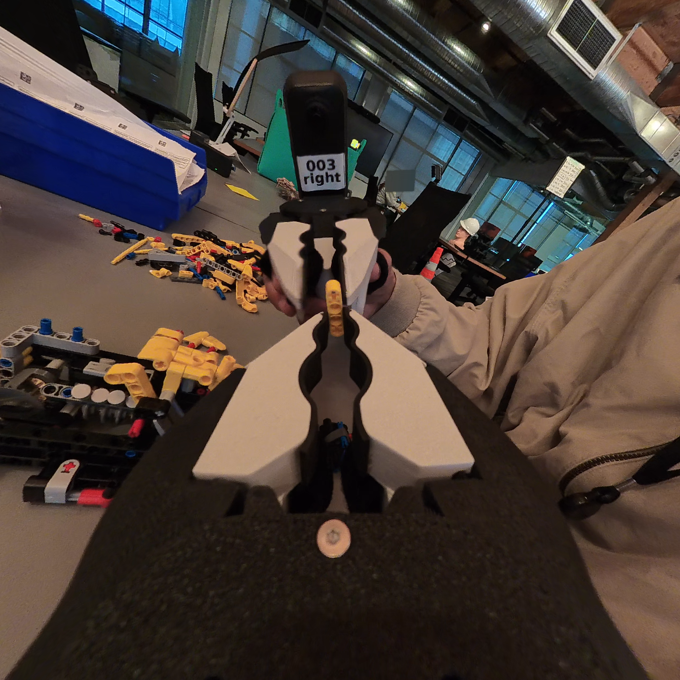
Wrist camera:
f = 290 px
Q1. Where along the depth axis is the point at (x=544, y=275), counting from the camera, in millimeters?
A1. The depth is 391 mm.

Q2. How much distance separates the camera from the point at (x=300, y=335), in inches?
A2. That's 4.4 in.

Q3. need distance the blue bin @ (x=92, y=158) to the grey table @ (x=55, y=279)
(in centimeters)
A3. Looks like 20.1 cm.

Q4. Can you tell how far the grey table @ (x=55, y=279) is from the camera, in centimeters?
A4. 25.9 cm from the camera.

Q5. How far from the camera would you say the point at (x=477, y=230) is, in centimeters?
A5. Maybe 342.9 cm.

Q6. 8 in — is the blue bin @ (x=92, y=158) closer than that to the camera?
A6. nope

